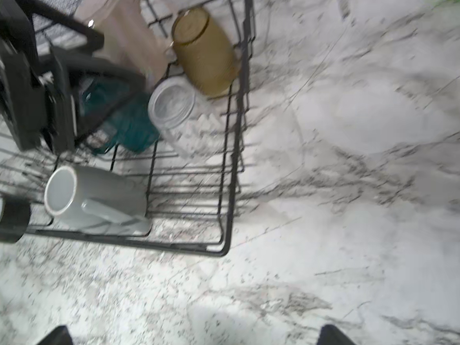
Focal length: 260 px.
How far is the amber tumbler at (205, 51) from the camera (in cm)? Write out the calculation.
Physical span ~ 6.3 cm
Opposite edges: (181, 66), (228, 38)
Span in pixels = sqrt((228 - 181)**2 + (66 - 38)**2) = 55 px
Depth = focal length * physical span / span in pixels = 260 * 6.3 / 55 = 29.8 cm
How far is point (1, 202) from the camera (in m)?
0.497
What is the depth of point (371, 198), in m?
0.266
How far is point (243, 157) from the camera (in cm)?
34.4
